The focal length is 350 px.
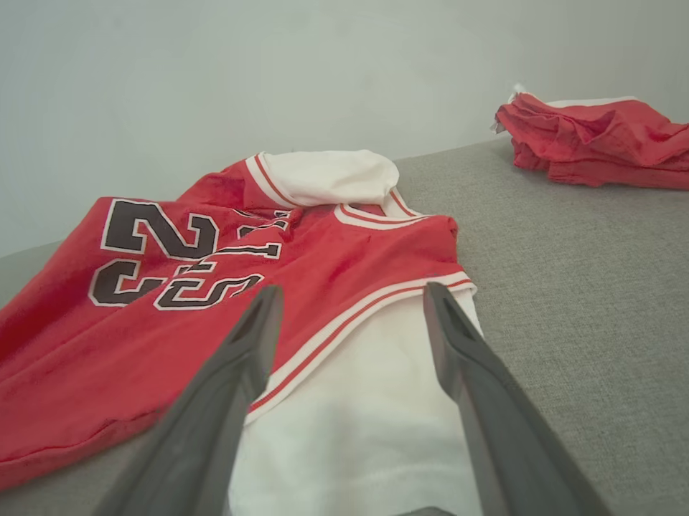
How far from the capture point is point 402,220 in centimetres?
26.7

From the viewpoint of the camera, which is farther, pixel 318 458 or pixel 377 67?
pixel 377 67

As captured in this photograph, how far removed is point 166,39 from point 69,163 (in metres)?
0.290

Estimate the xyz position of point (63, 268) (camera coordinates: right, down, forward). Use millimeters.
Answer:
(-203, 8, 263)

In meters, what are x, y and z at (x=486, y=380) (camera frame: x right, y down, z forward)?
(0.030, 0.026, 0.071)

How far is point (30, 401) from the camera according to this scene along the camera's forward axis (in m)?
0.205

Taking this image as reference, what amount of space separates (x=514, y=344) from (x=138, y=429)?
0.647ft

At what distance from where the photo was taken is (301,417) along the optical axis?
161 mm

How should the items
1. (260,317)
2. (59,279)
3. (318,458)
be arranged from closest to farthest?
(260,317) → (318,458) → (59,279)

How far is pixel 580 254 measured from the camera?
0.216 m

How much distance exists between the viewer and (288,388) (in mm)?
174

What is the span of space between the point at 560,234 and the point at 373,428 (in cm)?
18.5

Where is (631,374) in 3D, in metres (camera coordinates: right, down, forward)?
(0.129, 0.052, 0.145)

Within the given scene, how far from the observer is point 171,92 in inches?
23.41

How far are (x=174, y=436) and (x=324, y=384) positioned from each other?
116mm

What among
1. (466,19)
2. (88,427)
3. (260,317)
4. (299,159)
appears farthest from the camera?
(466,19)

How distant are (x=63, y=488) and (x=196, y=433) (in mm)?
164

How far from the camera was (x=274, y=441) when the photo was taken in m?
0.154

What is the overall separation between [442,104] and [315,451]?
574mm

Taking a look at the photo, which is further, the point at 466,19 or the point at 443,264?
the point at 466,19

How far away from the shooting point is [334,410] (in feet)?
0.525

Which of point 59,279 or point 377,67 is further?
point 377,67

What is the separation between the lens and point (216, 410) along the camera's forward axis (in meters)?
0.068
